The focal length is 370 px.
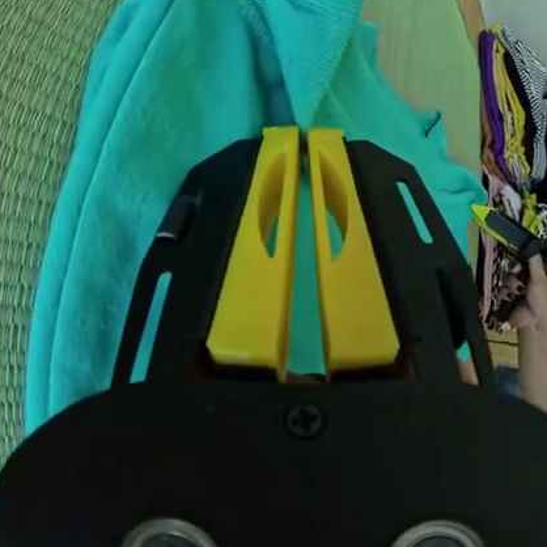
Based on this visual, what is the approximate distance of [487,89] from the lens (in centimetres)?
83.4

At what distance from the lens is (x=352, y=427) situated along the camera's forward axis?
5.7cm

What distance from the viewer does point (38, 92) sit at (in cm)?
12.2

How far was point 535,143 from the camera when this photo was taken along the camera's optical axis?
0.805m

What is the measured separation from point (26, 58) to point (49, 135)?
0.034 metres

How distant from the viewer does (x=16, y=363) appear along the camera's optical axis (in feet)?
0.458

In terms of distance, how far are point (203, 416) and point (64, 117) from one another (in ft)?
0.453

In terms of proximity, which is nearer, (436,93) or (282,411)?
(282,411)

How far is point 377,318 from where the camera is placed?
7.4cm

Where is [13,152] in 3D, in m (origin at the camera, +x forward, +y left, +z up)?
(0.122, 0.105, 0.039)

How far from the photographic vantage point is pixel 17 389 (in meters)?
0.141

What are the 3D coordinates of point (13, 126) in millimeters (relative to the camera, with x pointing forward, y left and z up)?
(119, 106, 49)

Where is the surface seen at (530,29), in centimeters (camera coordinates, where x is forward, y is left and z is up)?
(90.2, -94.1, 79.8)

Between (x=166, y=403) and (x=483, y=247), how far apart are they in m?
1.095

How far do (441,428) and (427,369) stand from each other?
14 mm

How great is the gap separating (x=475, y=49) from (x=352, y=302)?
3.564 ft

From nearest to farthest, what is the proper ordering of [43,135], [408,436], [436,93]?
[408,436] < [43,135] < [436,93]

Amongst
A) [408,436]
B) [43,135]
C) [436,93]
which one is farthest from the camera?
[436,93]

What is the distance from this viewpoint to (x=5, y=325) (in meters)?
0.134

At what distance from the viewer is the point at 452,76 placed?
0.588 m

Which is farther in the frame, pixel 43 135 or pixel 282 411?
pixel 43 135

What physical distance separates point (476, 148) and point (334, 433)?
983 millimetres
